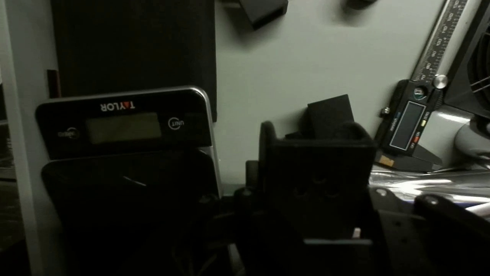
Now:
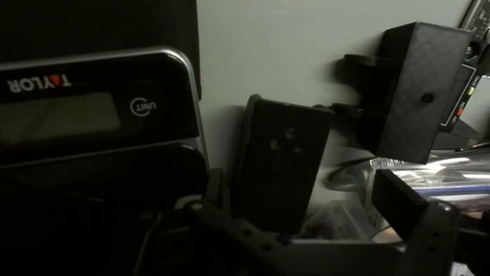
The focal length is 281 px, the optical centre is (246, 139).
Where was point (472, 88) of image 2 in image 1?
[424, 121]
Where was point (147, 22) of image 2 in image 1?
[183, 71]
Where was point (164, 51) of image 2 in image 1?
[191, 88]
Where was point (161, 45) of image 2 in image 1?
[190, 85]
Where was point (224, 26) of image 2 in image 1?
[234, 73]
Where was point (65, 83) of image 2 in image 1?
[131, 107]
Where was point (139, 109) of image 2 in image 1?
[173, 124]
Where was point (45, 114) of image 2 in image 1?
[118, 125]
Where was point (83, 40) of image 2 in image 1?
[145, 81]
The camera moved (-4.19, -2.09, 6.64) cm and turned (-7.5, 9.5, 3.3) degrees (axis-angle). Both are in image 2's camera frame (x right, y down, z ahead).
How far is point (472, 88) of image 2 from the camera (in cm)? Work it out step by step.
Same point in image 1: (424, 121)
Lens distortion: small
With the camera's turn undone = (424, 121) rotated by (7.5, -9.5, -3.3) degrees = (365, 78)
Shift in x = 365 − 472 = -107 px
Pixels from centre = 365 − 246 = 119 px
Depth = (focal length × move right − pixels from centre × move ahead) / shift = (281 × (-4.19) − 119 × 6.64) / (-107) = (-1177.39 − 790.16) / (-107) = -1967.55 / (-107) = 18.4 cm
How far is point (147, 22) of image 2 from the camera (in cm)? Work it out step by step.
Same point in image 1: (183, 71)
Lens distortion: small
With the camera's turn undone = (183, 71) rotated by (7.5, -9.5, -3.3) degrees = (122, 31)
Shift in x = 122 − 147 = -25 px
Pixels from centre = 122 − 246 = -124 px
Depth = (focal length × move right − pixels from centre × move ahead) / shift = (281 × (-4.19) − (-124) × 6.64) / (-25) = (-1177.39 − (-823.36)) / (-25) = -354.03 / (-25) = 14.2 cm
